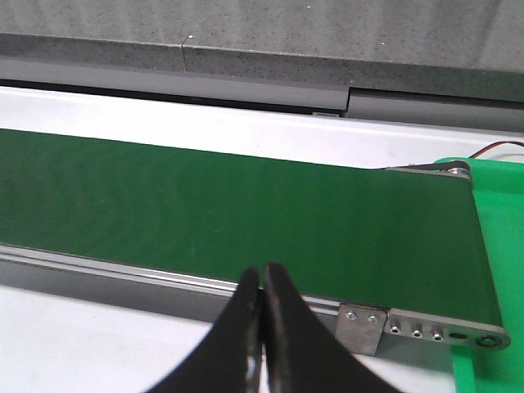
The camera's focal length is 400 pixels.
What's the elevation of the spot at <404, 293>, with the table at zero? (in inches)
Its height is 2.3 inches.
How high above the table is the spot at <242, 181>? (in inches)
It's 2.5 inches up.
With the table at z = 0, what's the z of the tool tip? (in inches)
I'd estimate 8.6 inches.
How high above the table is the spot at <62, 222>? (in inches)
Its height is 2.6 inches.
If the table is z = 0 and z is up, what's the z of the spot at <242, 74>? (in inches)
It's 2.7 inches up.
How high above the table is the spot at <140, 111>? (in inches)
Its height is 0.0 inches.
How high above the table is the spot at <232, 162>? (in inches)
Its height is 2.5 inches.
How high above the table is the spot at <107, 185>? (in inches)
Its height is 2.6 inches.
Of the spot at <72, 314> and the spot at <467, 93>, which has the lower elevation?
The spot at <72, 314> is lower.
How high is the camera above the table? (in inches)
The camera is at 12.7 inches.
